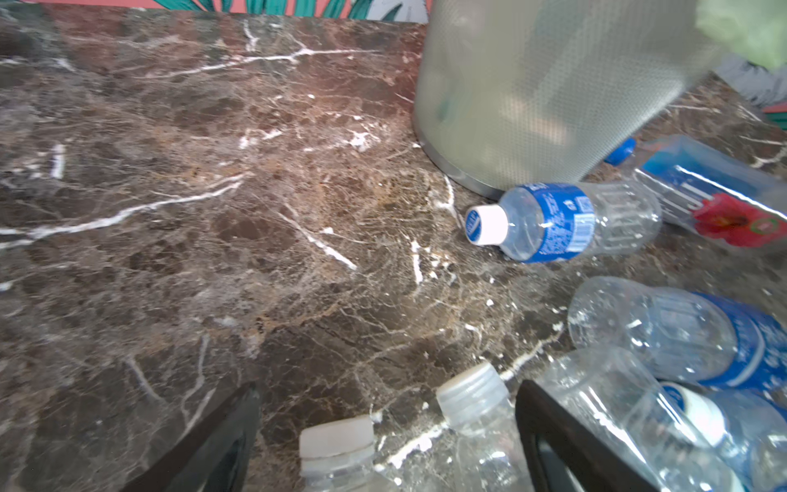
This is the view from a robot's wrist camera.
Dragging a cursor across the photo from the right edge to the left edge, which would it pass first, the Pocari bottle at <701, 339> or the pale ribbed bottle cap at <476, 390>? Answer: the Pocari bottle
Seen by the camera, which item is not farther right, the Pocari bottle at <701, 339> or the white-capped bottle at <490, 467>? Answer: the white-capped bottle
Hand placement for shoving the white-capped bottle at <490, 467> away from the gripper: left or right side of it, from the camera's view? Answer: left
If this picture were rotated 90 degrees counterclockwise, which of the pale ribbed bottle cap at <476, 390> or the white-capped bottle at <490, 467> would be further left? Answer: the pale ribbed bottle cap
